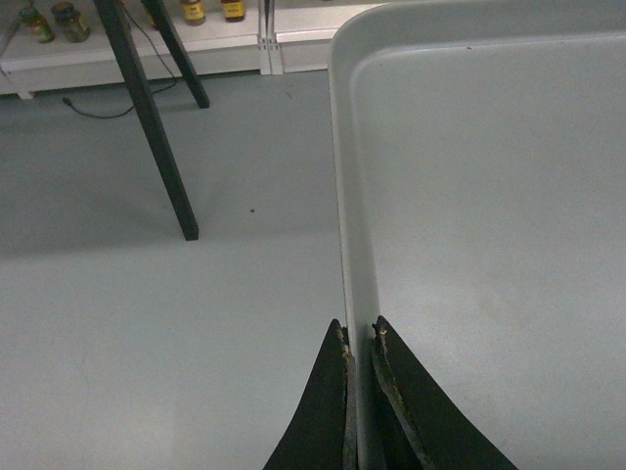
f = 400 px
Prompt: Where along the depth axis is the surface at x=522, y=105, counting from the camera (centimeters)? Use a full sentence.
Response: In camera coordinates, the surface at x=522, y=105 has a depth of 14.7 centimeters.

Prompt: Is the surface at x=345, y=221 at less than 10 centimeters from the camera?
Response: No

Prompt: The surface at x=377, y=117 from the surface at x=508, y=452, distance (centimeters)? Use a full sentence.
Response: The 3D distance between the surface at x=377, y=117 and the surface at x=508, y=452 comes to 11.4 centimeters.

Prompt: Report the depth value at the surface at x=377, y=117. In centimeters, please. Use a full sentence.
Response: From the lens, the surface at x=377, y=117 is about 14.8 centimeters away.

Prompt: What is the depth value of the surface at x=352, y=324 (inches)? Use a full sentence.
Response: Measured from the camera, the surface at x=352, y=324 is 3.9 inches away.

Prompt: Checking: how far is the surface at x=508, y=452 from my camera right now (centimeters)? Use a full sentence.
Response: In this image, the depth of the surface at x=508, y=452 is roughly 9.0 centimeters.

